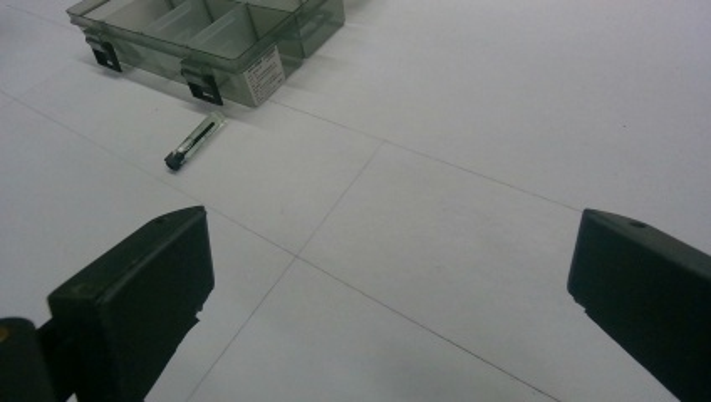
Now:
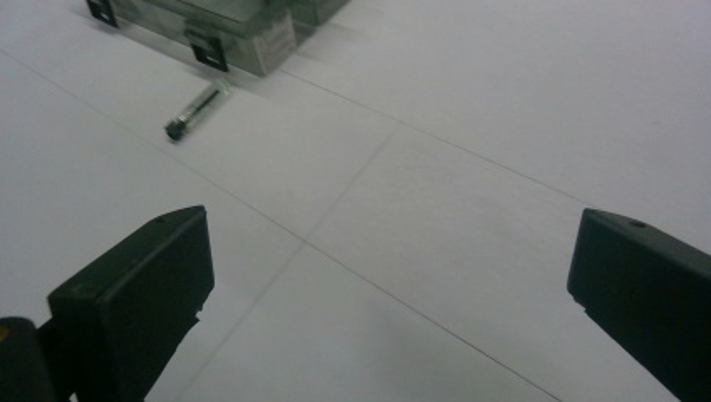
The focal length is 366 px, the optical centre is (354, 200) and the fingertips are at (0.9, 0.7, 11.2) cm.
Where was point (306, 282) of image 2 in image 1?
[299, 294]
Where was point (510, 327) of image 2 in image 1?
[504, 331]
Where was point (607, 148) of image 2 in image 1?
[590, 155]
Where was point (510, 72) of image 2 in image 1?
[490, 91]
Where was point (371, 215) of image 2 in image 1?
[359, 228]
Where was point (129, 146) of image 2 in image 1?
[132, 178]
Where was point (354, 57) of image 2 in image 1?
[339, 85]
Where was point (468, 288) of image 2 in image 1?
[458, 295]
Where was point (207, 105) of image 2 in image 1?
[204, 136]
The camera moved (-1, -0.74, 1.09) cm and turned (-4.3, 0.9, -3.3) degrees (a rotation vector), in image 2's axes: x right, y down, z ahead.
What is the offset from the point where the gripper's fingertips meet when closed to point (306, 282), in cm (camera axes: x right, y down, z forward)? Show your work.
Match in image 1: (299, 294)
Lens distortion: small
With the camera's turn undone = (299, 294) rotated by (4.3, -0.9, 3.3) degrees = (290, 262)
Disparity in y = 262 - 282 = -20 px
Pixels from centre = 262 - 200 = 62 px
Depth = (focal length * move down - pixels from centre * move ahead) / disparity = (366 * (-0.74) - 62 * 1.09) / (-20) = (-270.84 - 67.58) / (-20) = -338.42 / (-20) = 16.9 cm
Right of the camera = (x - centre x) * depth / focal length = (306 - 354) * 16.9 / 366 = -2.2 cm
Down from the camera = (y - centre y) * depth / focal length = (282 - 200) * 16.9 / 366 = 3.8 cm
From the fingertips = (right, down, depth) - fingertips = (-2.2, 3.8, 16.9) - (0.9, 0.7, 11.2) = (-3.1, 3.1, 5.7) cm
Between the fingers? no
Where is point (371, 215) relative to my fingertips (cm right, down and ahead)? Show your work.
Match in image 1: (359, 228)
Lens distortion: small
With the camera's turn undone = (359, 228) rotated by (4.3, -0.9, 3.3) degrees = (352, 201)
Disparity in x = 352 - 371 = -19 px
Pixels from centre = 352 - 354 = -2 px
Depth = (focal length * move right - pixels from centre * move ahead) / disparity = (366 * (-1) - (-2) * 1.09) / (-19) = (-366 - (-2.18)) / (-19) = -363.82 / (-19) = 19.1 cm
Right of the camera = (x - centre x) * depth / focal length = (371 - 354) * 19.1 / 366 = 0.9 cm
Down from the camera = (y - centre y) * depth / focal length = (215 - 200) * 19.1 / 366 = 0.8 cm
From the fingertips = (right, down, depth) - fingertips = (0.9, 0.8, 19.1) - (0.9, 0.7, 11.2) = (0.0, 0.1, 7.9) cm
Between the fingers? no
